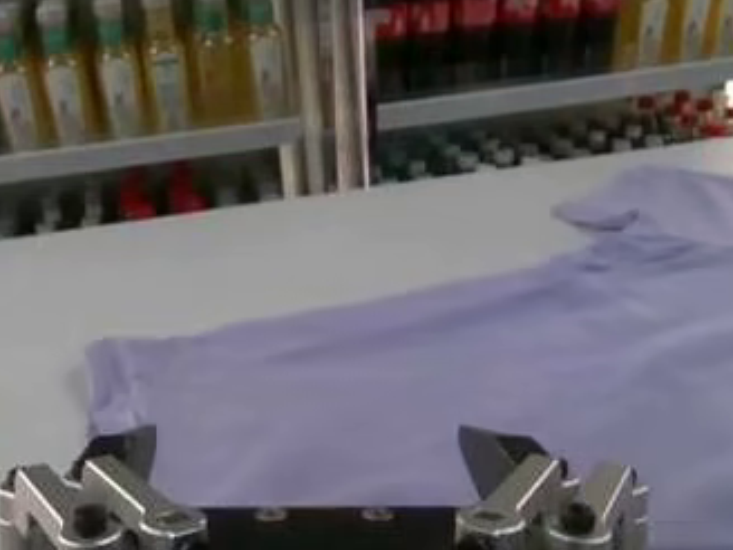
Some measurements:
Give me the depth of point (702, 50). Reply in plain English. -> From the viewpoint of this photo, point (702, 50) is 1280 millimeters away.
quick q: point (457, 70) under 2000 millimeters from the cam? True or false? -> True
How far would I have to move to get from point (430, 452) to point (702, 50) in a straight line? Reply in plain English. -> A straight line from point (430, 452) to point (702, 50) would be 1177 millimeters long.
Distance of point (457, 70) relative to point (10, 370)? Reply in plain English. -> The direct distance between point (10, 370) and point (457, 70) works out to 938 millimeters.
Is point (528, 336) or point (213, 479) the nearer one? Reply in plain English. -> Out of point (528, 336) and point (213, 479), closest to the camera is point (213, 479).
